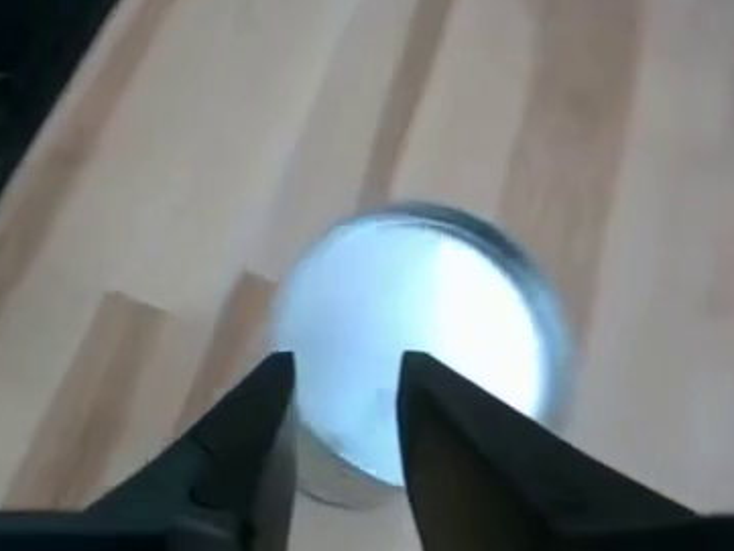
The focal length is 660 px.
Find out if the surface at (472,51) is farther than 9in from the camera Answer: Yes
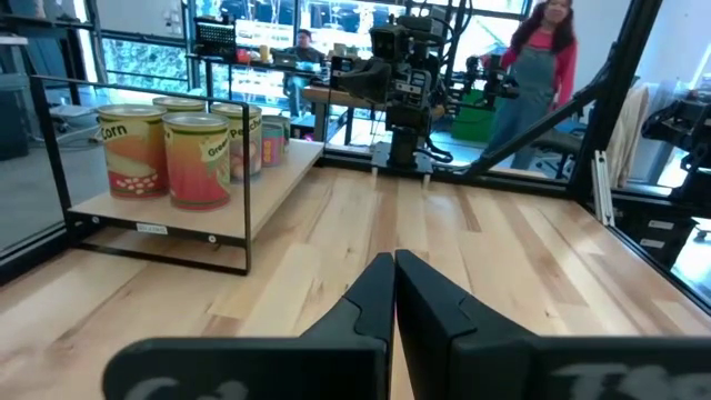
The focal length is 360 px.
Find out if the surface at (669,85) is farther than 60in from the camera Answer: Yes
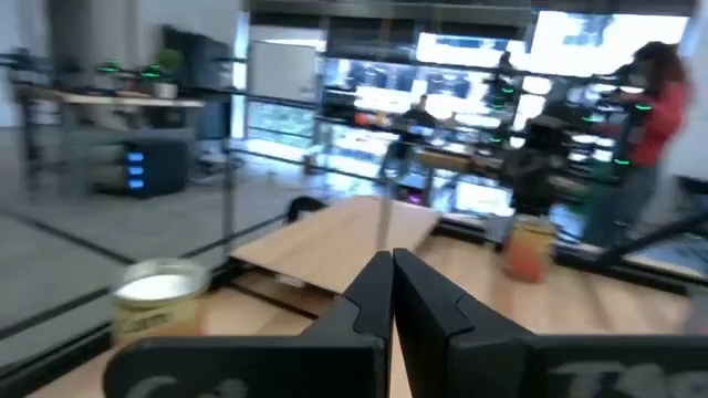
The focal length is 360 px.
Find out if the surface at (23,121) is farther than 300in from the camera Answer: No
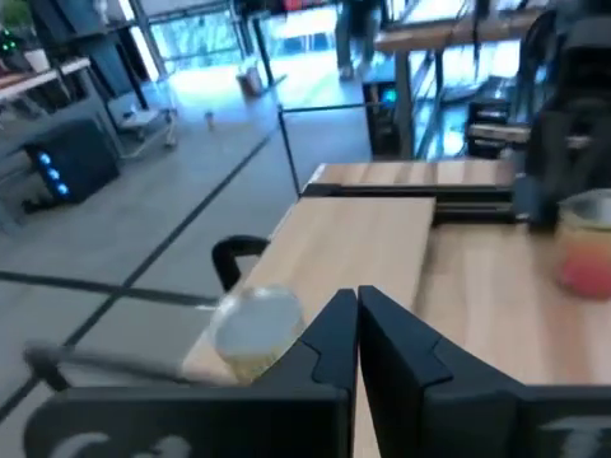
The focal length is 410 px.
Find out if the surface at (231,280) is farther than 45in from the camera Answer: No
